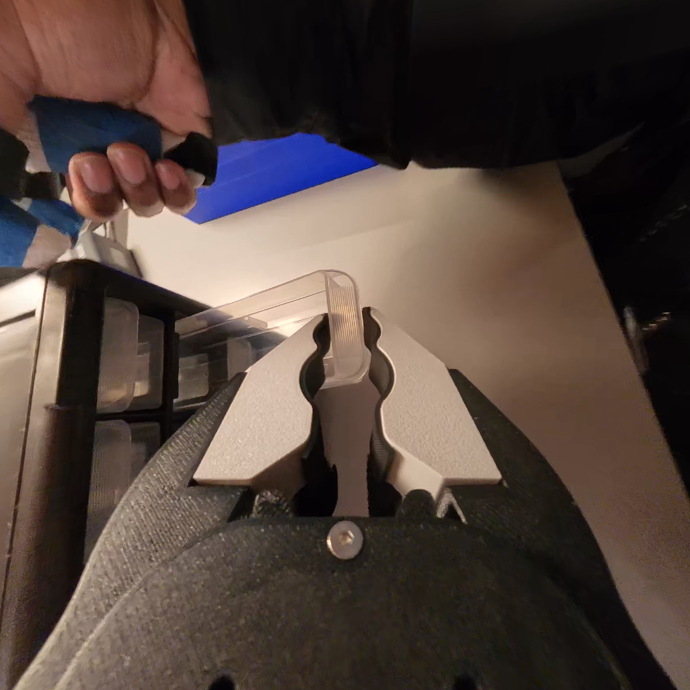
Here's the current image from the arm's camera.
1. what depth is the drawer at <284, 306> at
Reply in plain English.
From the lens, the drawer at <284, 306> is about 17cm away.
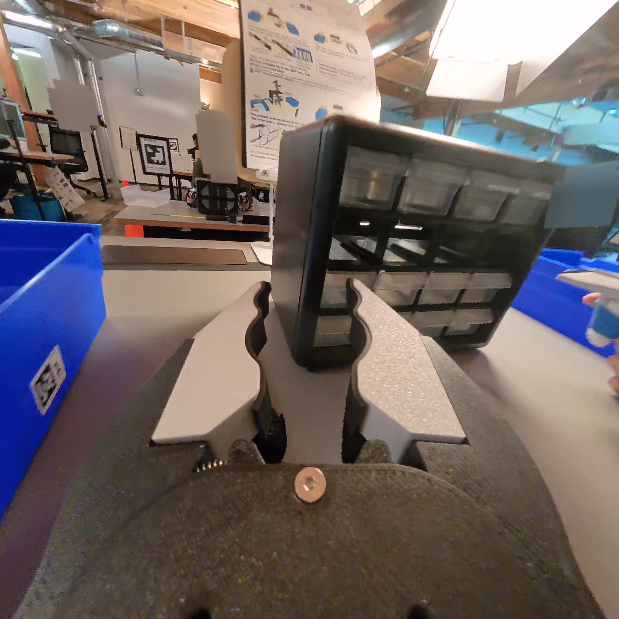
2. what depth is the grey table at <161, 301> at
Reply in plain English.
From the lens, the grey table at <161, 301> is about 35cm away.
